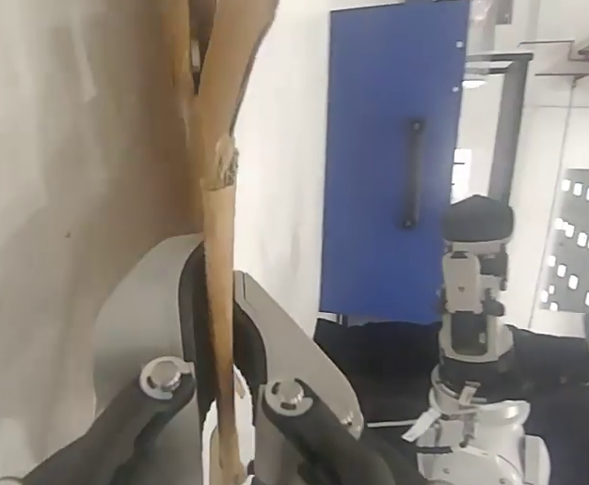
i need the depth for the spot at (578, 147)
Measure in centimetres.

It's roughly 724.8 cm from the lens.

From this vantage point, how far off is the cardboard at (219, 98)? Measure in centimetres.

10.6 cm or so.

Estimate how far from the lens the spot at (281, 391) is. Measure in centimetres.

About 8.8 cm.

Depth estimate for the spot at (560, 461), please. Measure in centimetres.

Roughly 67.1 cm from the viewpoint.

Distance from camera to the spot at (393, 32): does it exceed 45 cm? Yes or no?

yes

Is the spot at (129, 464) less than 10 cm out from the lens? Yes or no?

yes

